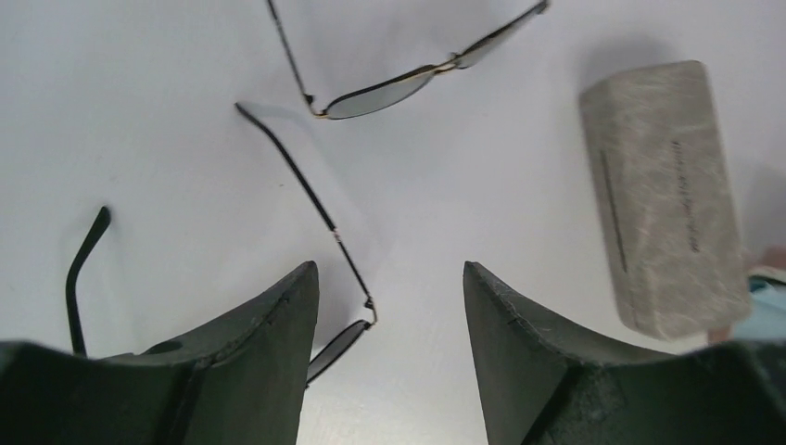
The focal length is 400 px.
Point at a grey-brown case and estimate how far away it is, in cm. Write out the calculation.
Position in the image: (648, 113)
Endpoints: (640, 68), (690, 333)
Size in the image = √((690 - 640)² + (333 - 68)²) = 270 px
True size ≈ 15.7 cm
Depth = focal length · true size / size in the image = 400 · 15.7 / 270 = 23.3 cm
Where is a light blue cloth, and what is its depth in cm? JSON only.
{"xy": [762, 326], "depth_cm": 27.0}
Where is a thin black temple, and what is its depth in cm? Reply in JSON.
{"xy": [102, 222], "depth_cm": 22.1}
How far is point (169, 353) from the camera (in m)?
0.068
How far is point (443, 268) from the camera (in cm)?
24.6
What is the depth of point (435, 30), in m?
0.247
